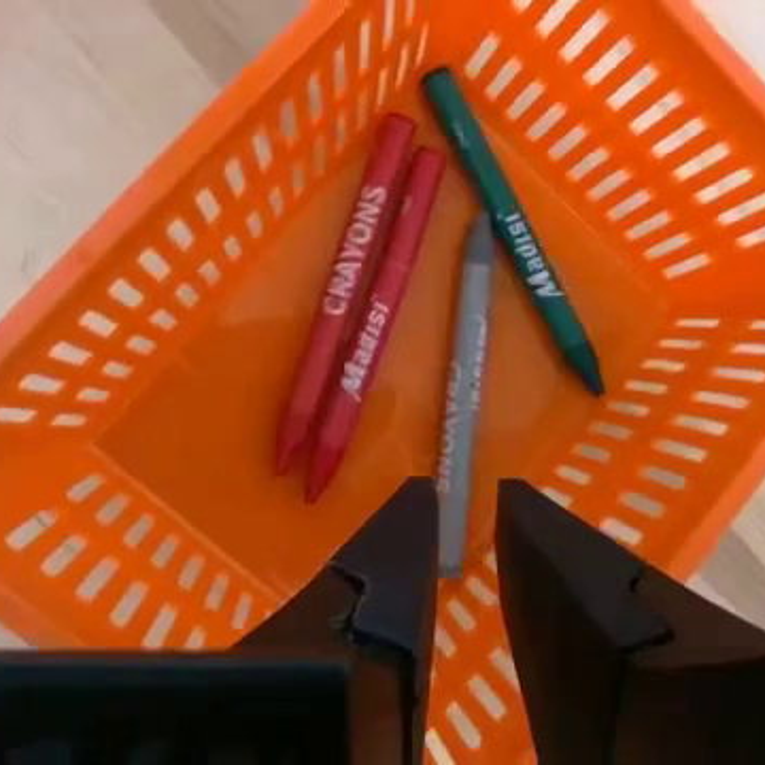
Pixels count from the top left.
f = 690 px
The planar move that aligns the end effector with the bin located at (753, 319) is 69 millimetres to the right and 14 millimetres up.
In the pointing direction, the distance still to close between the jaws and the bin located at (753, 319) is 59 millimetres.
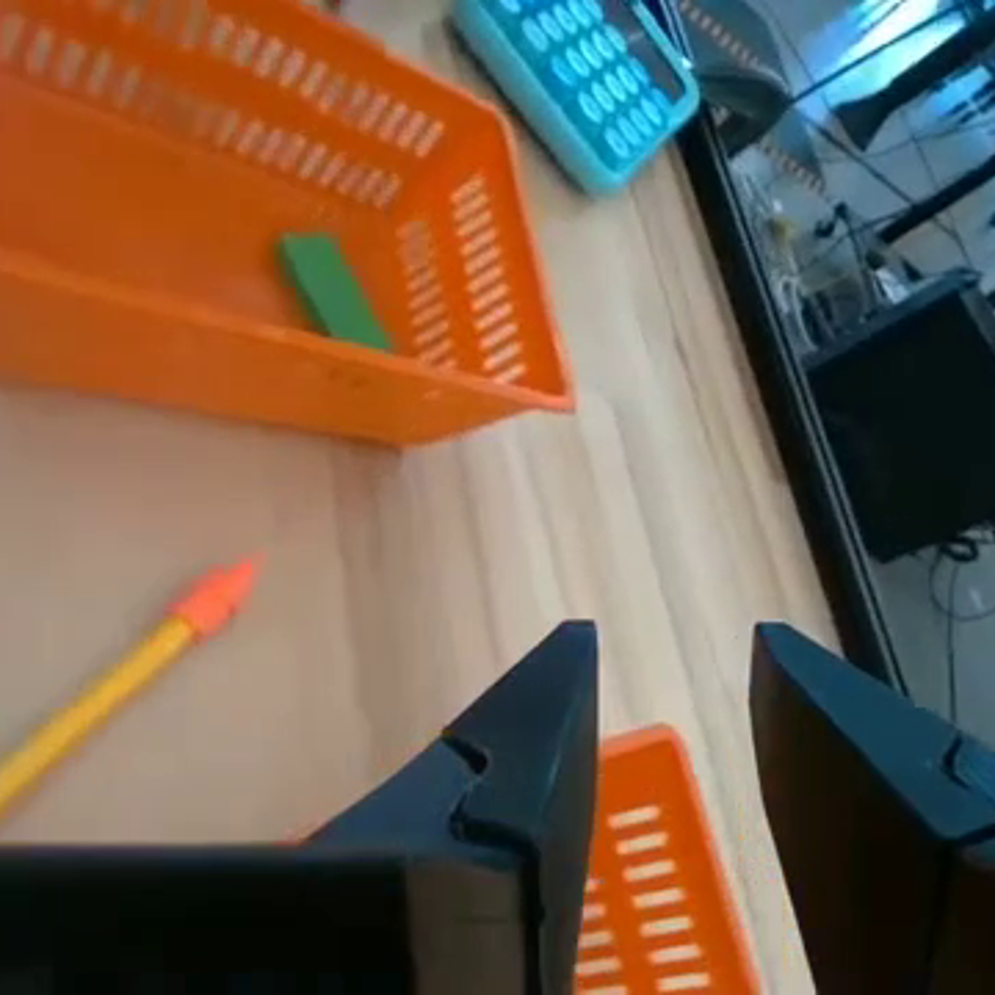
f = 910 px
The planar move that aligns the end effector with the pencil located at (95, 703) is 115 millimetres to the left and 48 millimetres down.
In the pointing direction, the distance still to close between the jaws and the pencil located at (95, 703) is 64 millimetres.
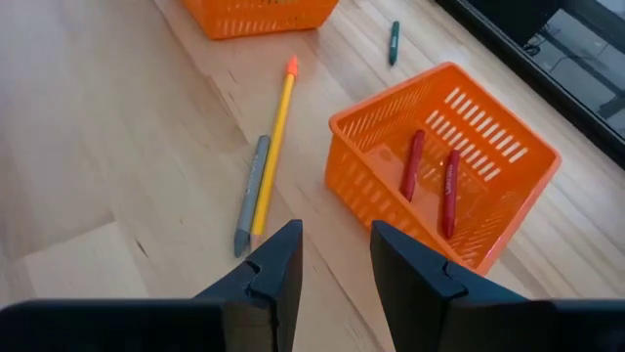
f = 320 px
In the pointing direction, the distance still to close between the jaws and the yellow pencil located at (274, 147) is 122 millimetres.
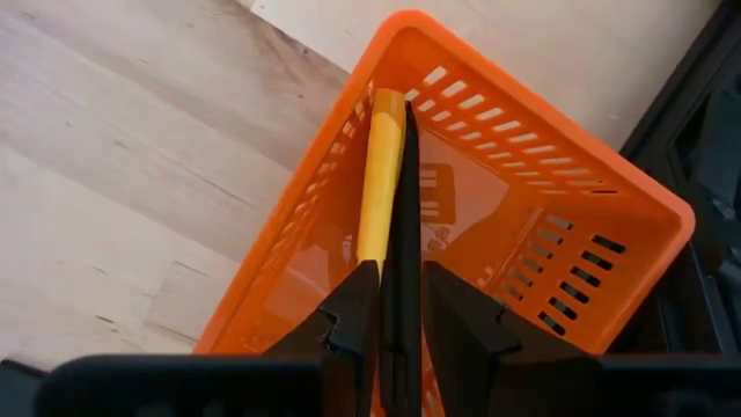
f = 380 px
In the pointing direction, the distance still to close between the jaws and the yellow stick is 14 millimetres.
